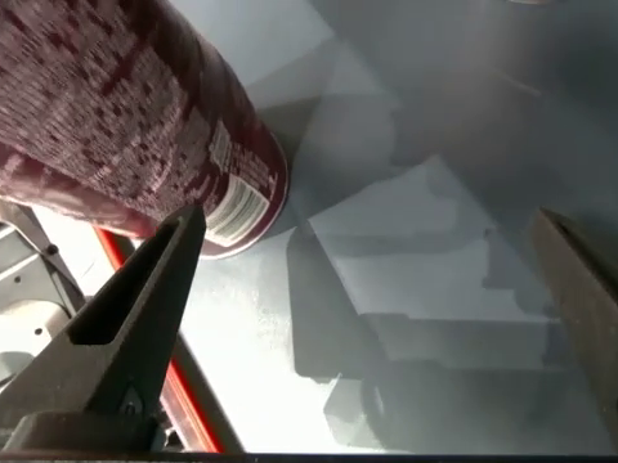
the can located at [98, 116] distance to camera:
92 millimeters.
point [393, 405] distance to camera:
161 millimeters.
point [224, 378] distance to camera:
179 millimeters.
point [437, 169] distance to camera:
177 millimeters.
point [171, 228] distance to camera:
112 millimeters.
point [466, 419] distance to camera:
155 millimeters.
